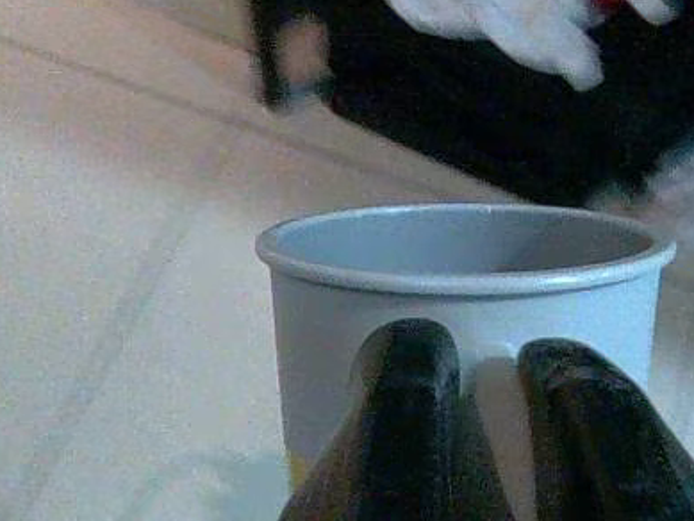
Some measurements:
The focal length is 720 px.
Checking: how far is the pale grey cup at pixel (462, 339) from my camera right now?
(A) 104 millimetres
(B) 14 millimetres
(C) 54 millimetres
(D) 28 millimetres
(A)
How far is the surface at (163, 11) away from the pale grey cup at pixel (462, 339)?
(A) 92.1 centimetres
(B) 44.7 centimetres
(A)
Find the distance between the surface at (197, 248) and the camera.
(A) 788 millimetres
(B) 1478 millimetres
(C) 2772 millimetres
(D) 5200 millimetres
(A)
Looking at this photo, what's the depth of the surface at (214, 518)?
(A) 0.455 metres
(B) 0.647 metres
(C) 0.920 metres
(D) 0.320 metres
(B)
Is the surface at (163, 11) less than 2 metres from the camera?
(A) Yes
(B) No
(A)
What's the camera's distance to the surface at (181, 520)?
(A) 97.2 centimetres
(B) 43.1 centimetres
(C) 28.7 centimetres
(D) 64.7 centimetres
(D)
